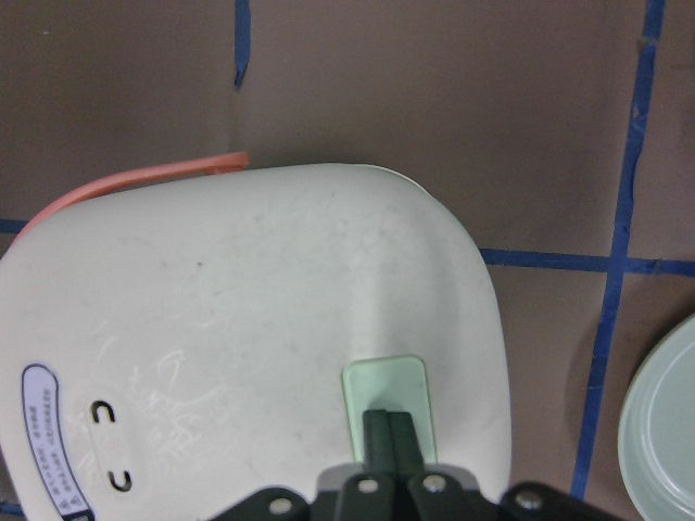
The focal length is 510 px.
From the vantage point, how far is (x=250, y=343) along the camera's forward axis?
0.155 meters

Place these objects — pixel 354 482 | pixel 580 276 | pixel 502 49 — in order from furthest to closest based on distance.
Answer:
pixel 580 276 > pixel 502 49 > pixel 354 482

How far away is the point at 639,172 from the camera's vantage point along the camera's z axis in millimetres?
307

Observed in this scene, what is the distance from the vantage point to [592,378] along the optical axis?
33.7 cm

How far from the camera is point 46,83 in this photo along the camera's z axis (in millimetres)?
339

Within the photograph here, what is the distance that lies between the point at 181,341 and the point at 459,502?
9.3cm

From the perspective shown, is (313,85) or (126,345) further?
(313,85)

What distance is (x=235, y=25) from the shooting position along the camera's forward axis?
1.040ft

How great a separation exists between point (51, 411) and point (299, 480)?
0.085 meters

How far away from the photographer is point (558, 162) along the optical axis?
1.022ft

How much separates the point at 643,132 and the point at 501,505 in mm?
274

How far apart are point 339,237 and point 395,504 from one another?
73mm

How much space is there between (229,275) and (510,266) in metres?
0.225

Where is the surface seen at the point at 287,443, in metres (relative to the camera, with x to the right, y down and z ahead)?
(-0.020, 0.058, 0.160)

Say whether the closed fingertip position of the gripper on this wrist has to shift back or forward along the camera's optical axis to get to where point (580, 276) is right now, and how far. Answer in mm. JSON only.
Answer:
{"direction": "forward", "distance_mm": 164}

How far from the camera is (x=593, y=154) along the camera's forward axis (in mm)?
308

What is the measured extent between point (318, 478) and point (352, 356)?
0.130ft

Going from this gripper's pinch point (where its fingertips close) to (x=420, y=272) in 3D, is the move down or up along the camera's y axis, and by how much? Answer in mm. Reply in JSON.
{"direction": "up", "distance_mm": 54}

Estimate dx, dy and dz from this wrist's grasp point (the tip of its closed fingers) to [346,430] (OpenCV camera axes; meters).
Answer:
(-0.013, -0.005, -0.002)

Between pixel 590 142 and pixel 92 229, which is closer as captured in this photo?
pixel 92 229

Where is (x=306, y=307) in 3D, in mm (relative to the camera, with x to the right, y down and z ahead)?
(-13, 14, 152)

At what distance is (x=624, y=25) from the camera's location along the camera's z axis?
0.292 m

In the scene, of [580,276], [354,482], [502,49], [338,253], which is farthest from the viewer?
[580,276]

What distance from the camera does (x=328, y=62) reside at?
12.41 inches

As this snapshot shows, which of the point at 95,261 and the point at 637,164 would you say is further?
the point at 637,164

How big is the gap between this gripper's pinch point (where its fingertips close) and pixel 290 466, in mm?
32

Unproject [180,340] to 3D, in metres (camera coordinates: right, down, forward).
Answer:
(-0.052, 0.025, 0.156)
